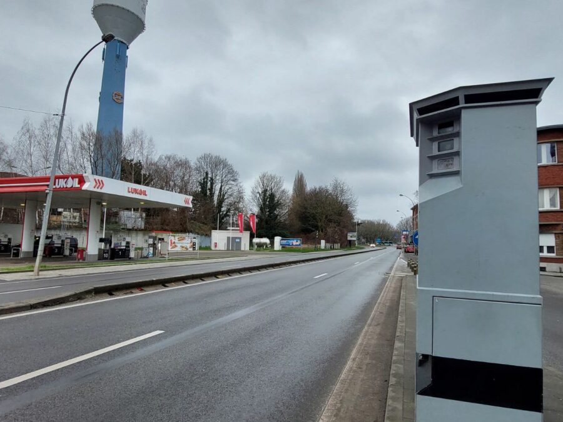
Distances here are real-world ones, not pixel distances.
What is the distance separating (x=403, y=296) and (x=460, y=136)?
9623 mm

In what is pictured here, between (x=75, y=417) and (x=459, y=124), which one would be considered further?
(x=75, y=417)

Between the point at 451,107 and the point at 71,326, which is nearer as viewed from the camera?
the point at 451,107

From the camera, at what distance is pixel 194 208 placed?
65.8 metres

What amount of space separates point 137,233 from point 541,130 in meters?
34.4

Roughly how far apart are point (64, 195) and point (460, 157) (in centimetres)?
2935

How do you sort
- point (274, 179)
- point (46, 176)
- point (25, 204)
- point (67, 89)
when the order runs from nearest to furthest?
point (67, 89), point (46, 176), point (25, 204), point (274, 179)

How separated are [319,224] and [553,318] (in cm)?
6536

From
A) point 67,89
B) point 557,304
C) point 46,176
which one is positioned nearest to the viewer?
point 557,304

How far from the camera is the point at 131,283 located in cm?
1121

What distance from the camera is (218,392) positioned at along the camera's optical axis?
399 centimetres

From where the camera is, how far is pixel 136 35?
172 ft

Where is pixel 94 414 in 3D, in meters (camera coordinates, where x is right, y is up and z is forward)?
(-1.84, -2.00, 3.39)

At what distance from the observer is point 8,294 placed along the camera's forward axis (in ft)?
34.3

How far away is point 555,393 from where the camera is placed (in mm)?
4036

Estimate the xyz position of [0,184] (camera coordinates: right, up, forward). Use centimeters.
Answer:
(-1983, 189, 2415)

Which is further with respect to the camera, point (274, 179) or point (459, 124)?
point (274, 179)

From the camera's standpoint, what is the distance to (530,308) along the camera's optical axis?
2.13 metres

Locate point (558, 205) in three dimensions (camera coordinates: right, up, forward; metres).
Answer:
(19.48, 0.34, 25.11)

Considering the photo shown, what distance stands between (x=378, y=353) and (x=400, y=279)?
12.7 metres

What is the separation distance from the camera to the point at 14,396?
12.1 ft

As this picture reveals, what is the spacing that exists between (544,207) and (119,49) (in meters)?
54.0

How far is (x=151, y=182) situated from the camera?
54.1m
